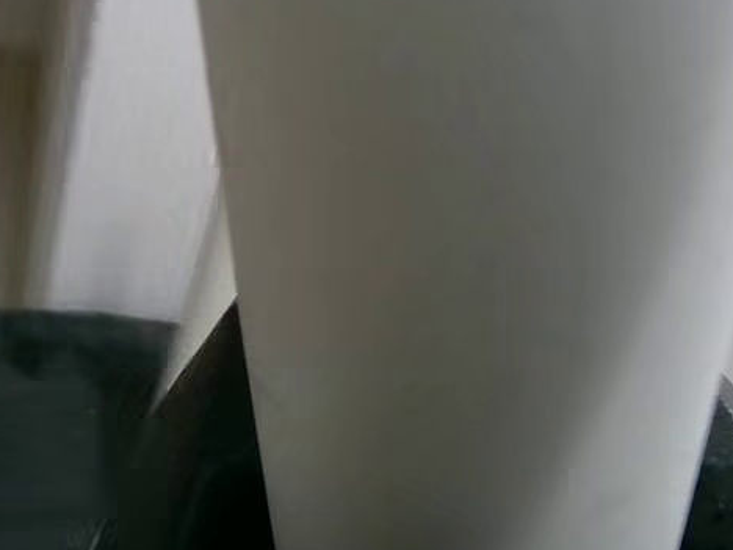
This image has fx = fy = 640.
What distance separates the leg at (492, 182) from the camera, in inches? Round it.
roughly 2 inches
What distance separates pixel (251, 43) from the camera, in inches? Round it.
roughly 2 inches
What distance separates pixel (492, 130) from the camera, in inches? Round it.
roughly 2 inches
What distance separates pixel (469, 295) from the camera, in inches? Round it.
roughly 2 inches
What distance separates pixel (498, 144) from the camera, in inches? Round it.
roughly 2 inches
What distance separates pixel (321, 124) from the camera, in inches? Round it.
roughly 2 inches
